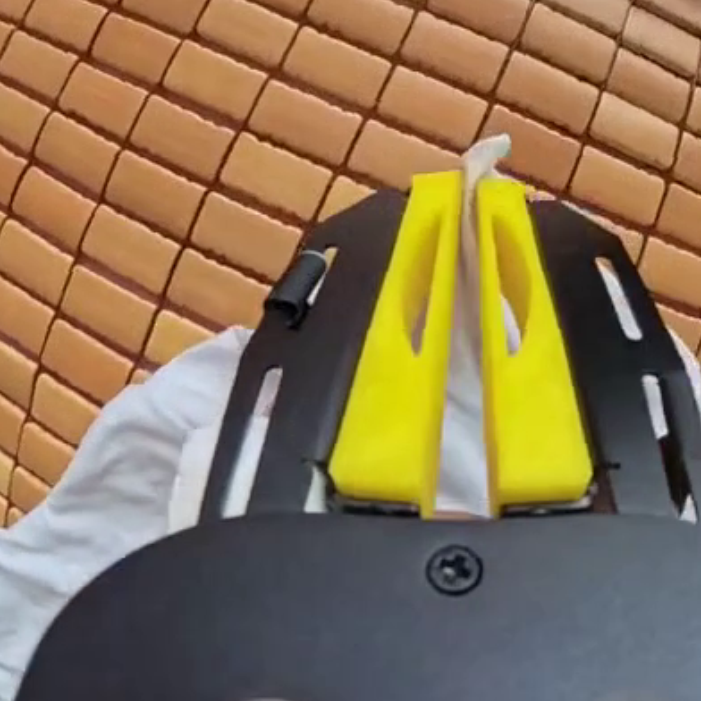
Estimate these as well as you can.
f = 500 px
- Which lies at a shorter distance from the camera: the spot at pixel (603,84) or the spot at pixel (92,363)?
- The spot at pixel (603,84)
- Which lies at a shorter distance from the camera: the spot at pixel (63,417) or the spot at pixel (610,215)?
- The spot at pixel (610,215)
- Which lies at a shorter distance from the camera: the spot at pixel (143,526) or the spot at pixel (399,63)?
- The spot at pixel (399,63)
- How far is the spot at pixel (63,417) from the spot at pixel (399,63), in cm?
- 20.1 centimeters
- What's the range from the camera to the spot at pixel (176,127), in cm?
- 18.0 centimeters
